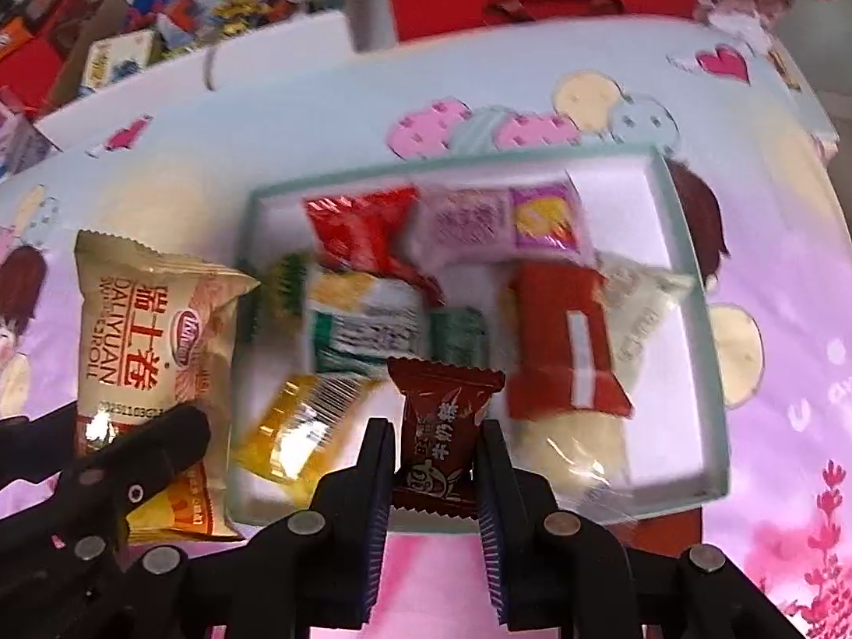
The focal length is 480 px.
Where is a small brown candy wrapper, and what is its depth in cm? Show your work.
Pixel: (439, 427)
Edges: (424, 511), (447, 363)
Span in pixels = sqrt((447 - 424)**2 + (511 - 363)**2) = 150 px
Physical span ~ 3.7 cm
Distance = focal length * physical span / span in pixels = 480 * 3.7 / 150 = 11.8 cm
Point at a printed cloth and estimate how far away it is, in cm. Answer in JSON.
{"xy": [809, 380], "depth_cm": 23.9}
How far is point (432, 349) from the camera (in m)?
0.252
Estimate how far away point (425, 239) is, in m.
0.282
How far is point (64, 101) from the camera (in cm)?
44.1
